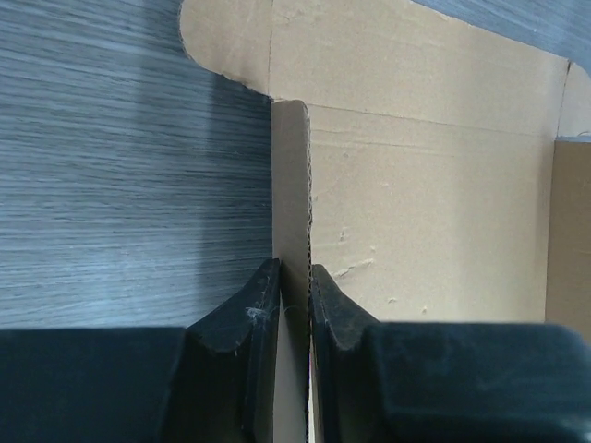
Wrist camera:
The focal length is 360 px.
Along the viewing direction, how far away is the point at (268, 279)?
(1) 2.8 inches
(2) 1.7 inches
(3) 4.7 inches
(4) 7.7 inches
(3) 4.7 inches

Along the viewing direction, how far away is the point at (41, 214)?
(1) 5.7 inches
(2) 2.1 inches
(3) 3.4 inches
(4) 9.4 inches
(1) 5.7 inches

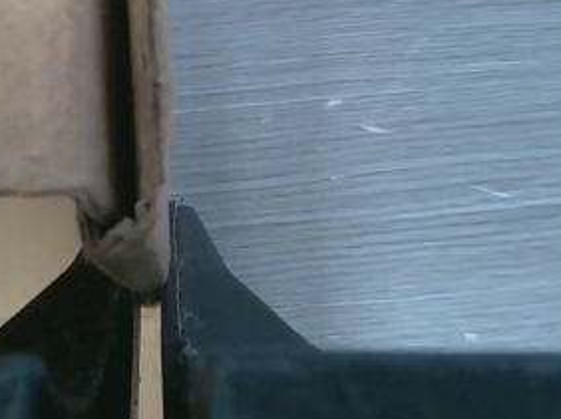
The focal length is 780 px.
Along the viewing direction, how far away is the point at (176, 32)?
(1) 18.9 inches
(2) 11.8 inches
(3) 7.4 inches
(2) 11.8 inches

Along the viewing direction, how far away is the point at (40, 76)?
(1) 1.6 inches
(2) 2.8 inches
(2) 2.8 inches

